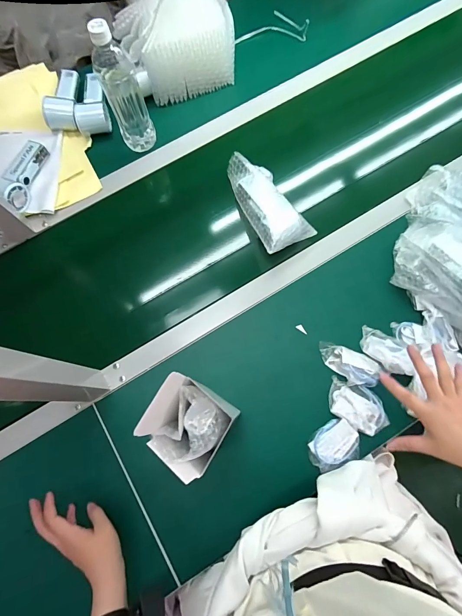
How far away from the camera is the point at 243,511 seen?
52.4 centimetres

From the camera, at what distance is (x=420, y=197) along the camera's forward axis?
0.578 m

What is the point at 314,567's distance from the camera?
343 mm

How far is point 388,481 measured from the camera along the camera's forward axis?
515mm

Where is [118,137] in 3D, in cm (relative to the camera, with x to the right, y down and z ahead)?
(-23.8, -36.1, 69.9)

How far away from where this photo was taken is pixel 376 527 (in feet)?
1.210

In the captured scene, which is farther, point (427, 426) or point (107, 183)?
point (107, 183)

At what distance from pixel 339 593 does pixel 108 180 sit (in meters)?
0.715

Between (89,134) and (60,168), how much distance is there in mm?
96

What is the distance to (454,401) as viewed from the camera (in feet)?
1.382

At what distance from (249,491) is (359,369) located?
0.869 feet

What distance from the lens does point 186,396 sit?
359 mm

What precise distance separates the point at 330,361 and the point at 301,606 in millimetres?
333

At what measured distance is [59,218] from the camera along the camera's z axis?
0.653 m

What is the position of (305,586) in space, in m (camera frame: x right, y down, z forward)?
(0.070, 0.262, 0.312)

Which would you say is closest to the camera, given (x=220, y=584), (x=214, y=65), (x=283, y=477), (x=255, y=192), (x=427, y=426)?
(x=220, y=584)

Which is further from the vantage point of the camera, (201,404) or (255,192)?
(255,192)

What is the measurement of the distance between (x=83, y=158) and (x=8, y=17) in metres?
0.979

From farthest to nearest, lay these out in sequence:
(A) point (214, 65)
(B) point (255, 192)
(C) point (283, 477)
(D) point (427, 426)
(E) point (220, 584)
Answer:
1. (A) point (214, 65)
2. (B) point (255, 192)
3. (C) point (283, 477)
4. (D) point (427, 426)
5. (E) point (220, 584)

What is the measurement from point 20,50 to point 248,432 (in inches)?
62.40

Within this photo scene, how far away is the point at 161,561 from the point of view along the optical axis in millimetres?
481

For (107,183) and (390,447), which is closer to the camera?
(390,447)

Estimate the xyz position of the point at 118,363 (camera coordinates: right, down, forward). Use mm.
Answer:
(-191, 95, 565)
